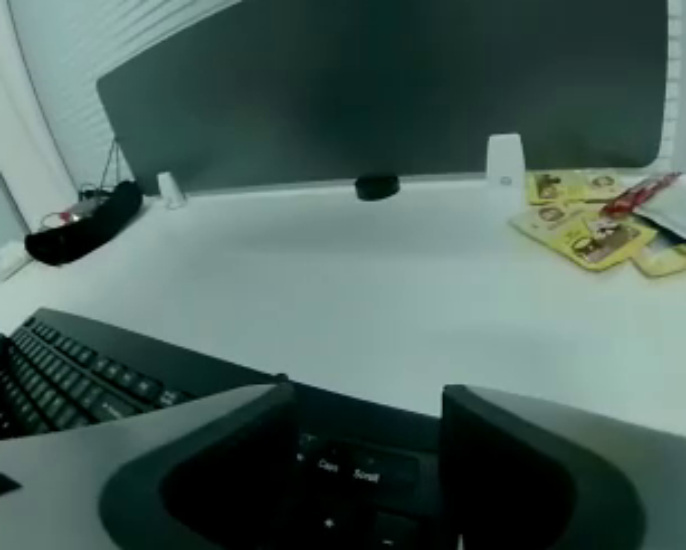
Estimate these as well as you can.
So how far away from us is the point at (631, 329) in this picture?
About 144 millimeters from the camera.
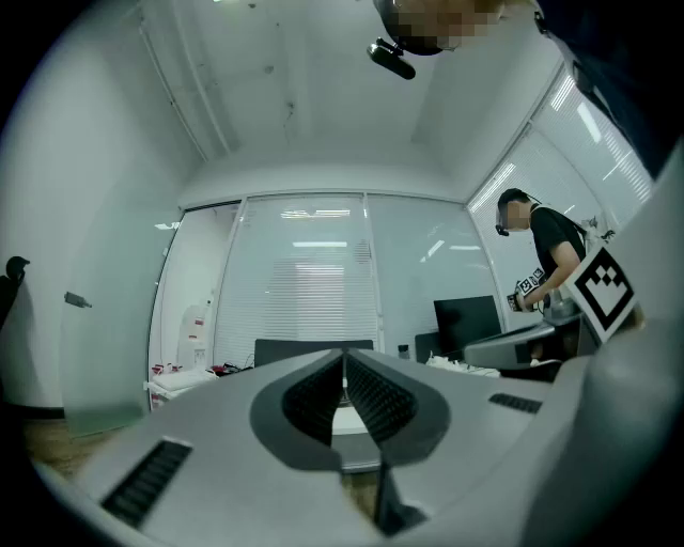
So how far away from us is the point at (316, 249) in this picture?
About 1250 millimeters from the camera.
